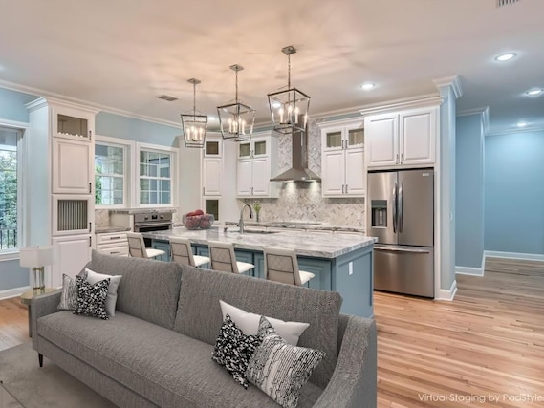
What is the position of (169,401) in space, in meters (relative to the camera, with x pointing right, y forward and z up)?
(-0.53, 1.73, -1.02)

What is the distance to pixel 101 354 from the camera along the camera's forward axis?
2127 millimetres

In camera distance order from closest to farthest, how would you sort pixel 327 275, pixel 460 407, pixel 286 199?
pixel 460 407, pixel 327 275, pixel 286 199

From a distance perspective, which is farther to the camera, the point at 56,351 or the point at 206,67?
the point at 206,67

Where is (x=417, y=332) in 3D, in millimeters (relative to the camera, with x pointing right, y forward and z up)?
(1504, 3515, -1337)

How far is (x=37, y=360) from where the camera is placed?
9.44 feet

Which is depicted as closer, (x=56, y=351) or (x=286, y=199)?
(x=56, y=351)

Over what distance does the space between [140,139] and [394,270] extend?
16.4ft

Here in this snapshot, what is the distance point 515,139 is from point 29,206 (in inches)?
375

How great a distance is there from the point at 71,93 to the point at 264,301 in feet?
15.6

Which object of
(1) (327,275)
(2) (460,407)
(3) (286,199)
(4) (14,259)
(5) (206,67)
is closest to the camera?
(2) (460,407)

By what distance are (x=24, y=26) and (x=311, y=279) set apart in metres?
3.51

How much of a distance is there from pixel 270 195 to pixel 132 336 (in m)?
4.57

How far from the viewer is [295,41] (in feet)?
10.9

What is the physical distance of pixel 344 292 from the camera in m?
3.23

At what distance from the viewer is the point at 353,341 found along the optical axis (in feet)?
5.45

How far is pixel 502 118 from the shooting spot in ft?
21.7

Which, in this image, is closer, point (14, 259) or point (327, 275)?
point (327, 275)

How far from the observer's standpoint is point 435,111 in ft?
15.2

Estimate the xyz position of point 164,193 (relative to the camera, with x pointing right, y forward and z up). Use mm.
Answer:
(-2196, 6918, 216)

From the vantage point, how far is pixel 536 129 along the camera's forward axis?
743 cm

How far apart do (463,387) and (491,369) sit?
1.58 ft

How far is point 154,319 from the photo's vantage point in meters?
2.54
